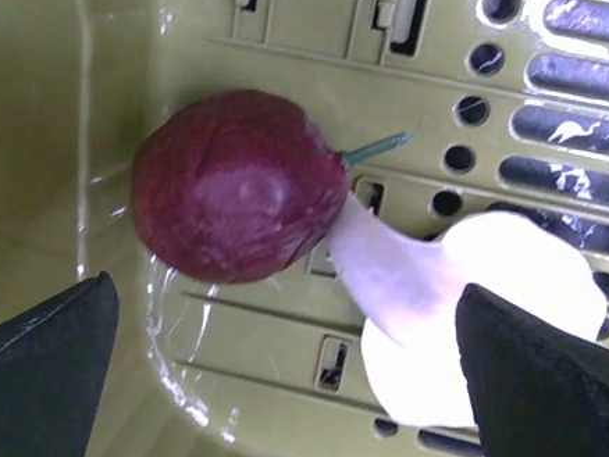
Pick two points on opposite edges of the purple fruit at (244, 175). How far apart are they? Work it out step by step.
Actual size ≈ 5.7 cm
Edges: (169, 264), (302, 109)
Size in the image = sqrt((302 - 169)^2 + (264 - 109)^2) = 204 px
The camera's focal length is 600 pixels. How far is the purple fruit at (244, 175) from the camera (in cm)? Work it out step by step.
Distance from the camera = focal length * actual size / size in the image = 600 * 5.7 / 204 = 16.8 cm
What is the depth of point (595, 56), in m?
0.172
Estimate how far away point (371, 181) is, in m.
0.197
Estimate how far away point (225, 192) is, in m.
0.155
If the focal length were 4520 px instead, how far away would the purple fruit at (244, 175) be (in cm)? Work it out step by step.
Distance from the camera = focal length * actual size / size in the image = 4520 * 5.7 / 204 = 126.3 cm
